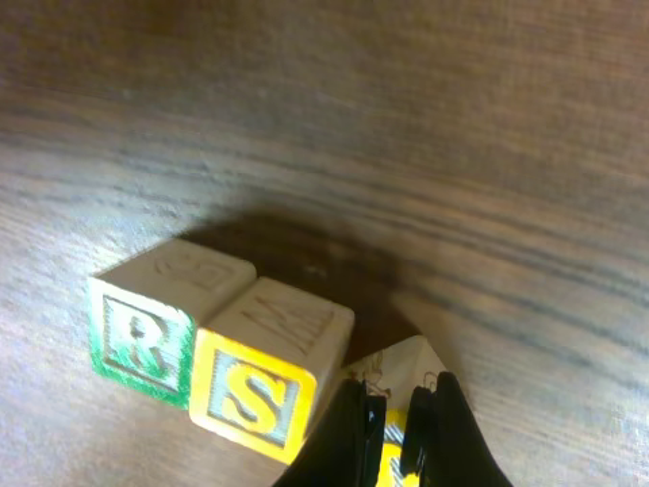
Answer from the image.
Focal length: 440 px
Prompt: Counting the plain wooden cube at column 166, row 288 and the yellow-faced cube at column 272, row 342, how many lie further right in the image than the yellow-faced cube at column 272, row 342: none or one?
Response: None

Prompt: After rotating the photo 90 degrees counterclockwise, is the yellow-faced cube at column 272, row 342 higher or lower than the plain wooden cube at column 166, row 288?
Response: Higher

